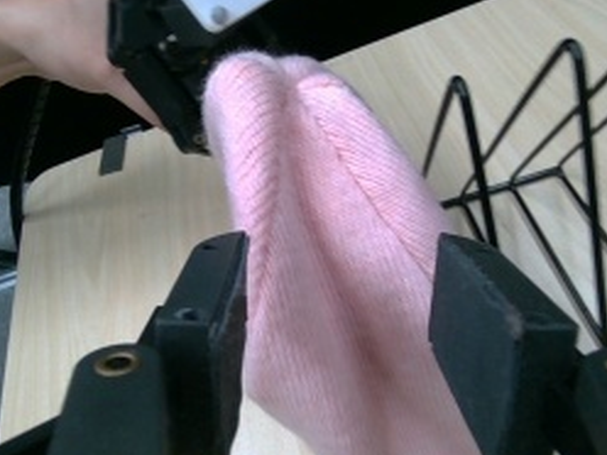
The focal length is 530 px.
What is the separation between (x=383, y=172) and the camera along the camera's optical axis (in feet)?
0.452

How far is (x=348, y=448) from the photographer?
143 mm

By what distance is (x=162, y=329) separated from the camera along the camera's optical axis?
71 mm

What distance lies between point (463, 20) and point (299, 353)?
15.45 inches

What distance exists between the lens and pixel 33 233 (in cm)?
42.7

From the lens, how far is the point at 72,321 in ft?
1.197

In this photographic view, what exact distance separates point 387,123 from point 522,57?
0.111 m

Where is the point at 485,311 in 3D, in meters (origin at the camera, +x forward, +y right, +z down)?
(0.081, 0.028, 0.013)

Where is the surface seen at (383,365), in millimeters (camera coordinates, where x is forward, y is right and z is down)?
(148, 22, 39)

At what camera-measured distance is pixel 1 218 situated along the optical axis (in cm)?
145.0

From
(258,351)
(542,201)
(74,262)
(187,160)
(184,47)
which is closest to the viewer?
(258,351)

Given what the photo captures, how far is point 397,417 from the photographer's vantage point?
153 mm

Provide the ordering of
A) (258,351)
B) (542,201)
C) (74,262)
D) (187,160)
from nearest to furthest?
(258,351), (542,201), (74,262), (187,160)

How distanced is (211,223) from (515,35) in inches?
10.74

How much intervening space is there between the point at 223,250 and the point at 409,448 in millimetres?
100

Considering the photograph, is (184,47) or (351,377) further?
(184,47)

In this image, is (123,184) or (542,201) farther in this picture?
(123,184)

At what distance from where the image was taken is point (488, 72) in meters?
0.398

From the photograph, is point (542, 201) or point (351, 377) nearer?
point (351, 377)

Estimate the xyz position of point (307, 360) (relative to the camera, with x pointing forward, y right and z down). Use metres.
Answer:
(0.133, 0.001, 0.034)

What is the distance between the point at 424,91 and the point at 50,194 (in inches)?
12.63

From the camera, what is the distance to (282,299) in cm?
12.9

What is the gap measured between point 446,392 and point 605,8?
14.99 inches
